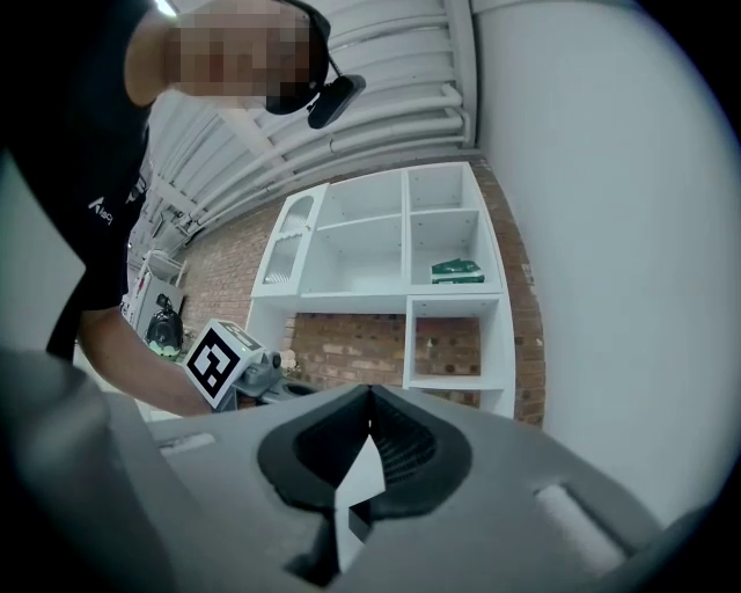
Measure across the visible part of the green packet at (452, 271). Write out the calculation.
Real size ≈ 15.8 cm
Opposite edges: (431, 271), (481, 271)
Size in the image = 481 - 431 = 50 px
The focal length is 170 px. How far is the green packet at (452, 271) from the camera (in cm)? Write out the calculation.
Distance = focal length * real size / size in the image = 170 * 15.8 / 50 = 53.7 cm
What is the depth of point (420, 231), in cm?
71.5
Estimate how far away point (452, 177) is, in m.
0.740
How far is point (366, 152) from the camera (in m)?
1.242
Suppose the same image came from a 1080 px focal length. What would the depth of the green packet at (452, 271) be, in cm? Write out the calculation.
Distance = focal length * real size / size in the image = 1080 * 15.8 / 50 = 341.3 cm
